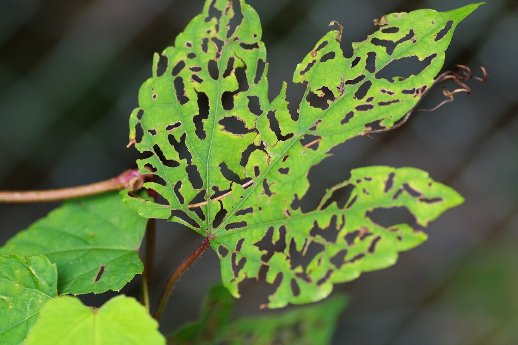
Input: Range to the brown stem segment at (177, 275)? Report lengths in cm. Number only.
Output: 19.6
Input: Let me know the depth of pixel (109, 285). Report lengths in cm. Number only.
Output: 19.5
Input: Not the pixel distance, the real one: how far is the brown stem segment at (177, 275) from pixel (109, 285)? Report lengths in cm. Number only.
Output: 1.8
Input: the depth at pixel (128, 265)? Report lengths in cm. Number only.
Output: 20.1
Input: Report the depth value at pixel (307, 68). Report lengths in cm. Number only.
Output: 19.1
